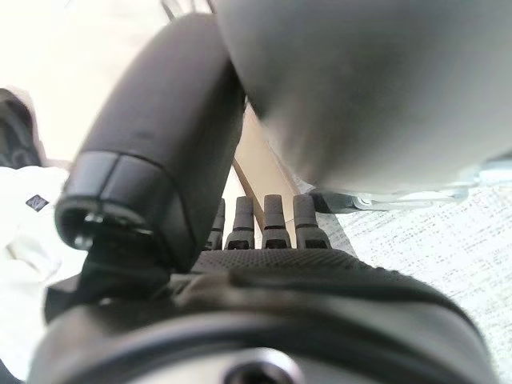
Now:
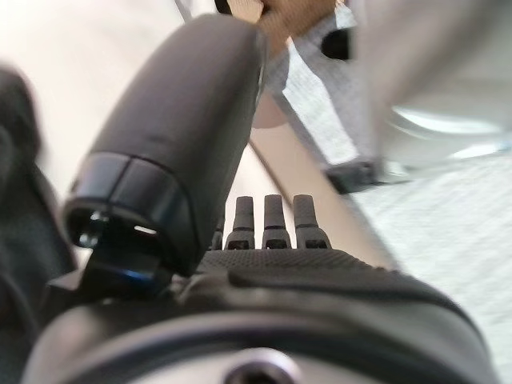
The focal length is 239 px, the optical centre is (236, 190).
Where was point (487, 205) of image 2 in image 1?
[472, 246]
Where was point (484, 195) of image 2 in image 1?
[470, 236]
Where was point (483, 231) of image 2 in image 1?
[465, 272]
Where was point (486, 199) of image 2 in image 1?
[472, 241]
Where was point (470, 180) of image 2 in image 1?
[458, 220]
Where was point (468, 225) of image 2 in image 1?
[450, 264]
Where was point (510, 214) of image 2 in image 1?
[494, 258]
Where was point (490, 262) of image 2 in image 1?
[468, 302]
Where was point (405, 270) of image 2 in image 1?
hidden
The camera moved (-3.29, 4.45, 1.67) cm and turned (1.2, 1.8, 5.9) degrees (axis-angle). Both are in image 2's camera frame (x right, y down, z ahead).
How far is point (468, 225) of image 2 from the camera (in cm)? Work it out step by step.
In image 1: (450, 264)
Lens distortion: small
Corrected for the turn = (450, 264) rotated by (-1.2, -1.8, -5.9) degrees = (444, 246)
Disparity in x = 444 - 468 = -24 px
Pixels from centre = 444 - 236 = 208 px
Depth = (focal length * move right - pixels from centre * move ahead) / disparity = (239 * (-3.29) - 208 * 1.67) / (-24) = (-786.31 - 347.36) / (-24) = -1133.67 / (-24) = 47.2 cm
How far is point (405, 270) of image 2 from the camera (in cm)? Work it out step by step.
In image 1: hidden, so can't triangulate
Depth ≈ 50.4 cm
